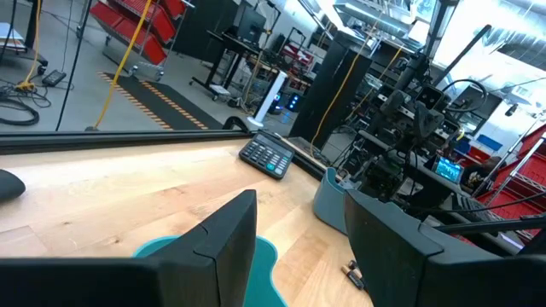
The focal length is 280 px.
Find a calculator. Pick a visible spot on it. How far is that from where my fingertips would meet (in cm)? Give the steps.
Where the fingertips would meet: at (300, 204), depth ≈ 11.0 cm
Calculator: at (266, 153), depth ≈ 69.8 cm
Ahead = object depth - fingertip depth = 69.8 - 11.0 = 58.8 cm
Right of the fingertips ≈ -3.2 cm
Down from the fingertips ≈ -2.5 cm
Distance = √(ahead² + right² + down²) = √(58.8² + (-3.2)² + (-2.5)²) = 58.9 cm
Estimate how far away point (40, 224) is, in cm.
26.0
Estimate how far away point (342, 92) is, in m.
4.57
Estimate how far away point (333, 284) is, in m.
0.41
